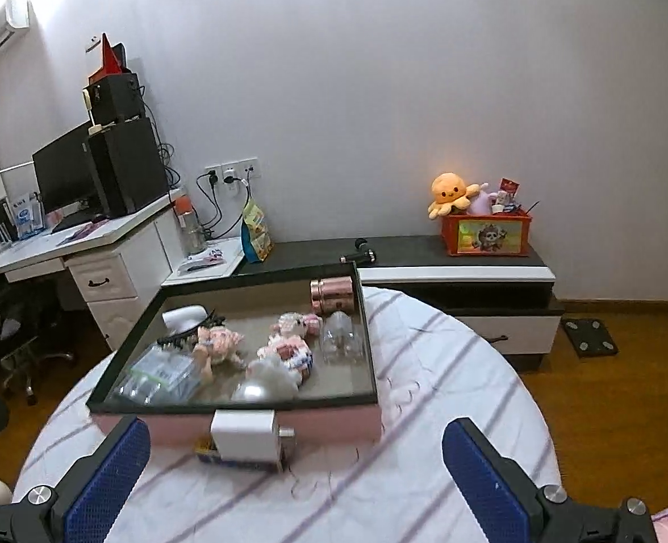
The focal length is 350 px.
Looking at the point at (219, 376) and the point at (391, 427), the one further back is the point at (219, 376).
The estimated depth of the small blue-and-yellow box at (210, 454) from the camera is 10.1 inches.
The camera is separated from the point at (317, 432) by 10.5 inches.
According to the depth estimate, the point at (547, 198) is 51.5 inches from the camera.
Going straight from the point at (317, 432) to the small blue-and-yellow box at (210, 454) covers 3.8 inches.
